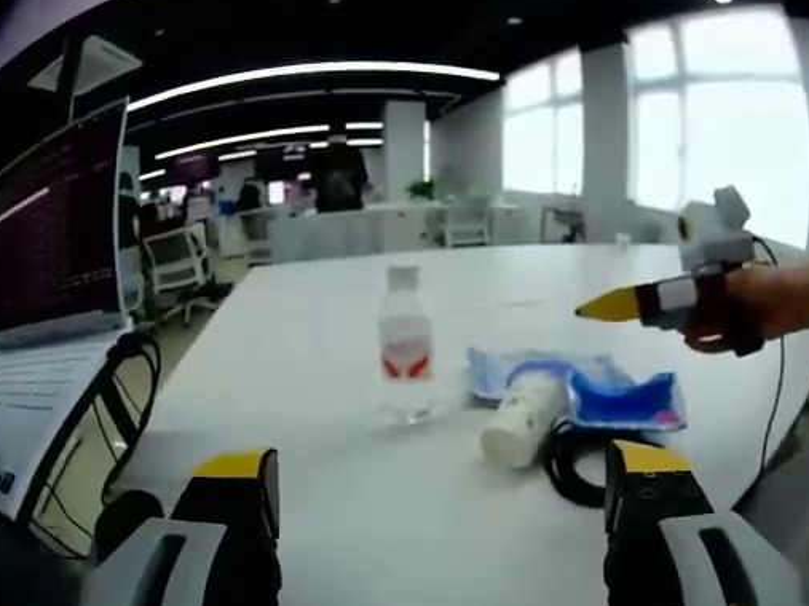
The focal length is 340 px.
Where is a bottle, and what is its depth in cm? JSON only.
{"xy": [406, 327], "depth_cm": 32.1}
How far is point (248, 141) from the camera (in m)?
4.770
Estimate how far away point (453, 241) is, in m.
3.402
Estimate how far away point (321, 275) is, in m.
0.958
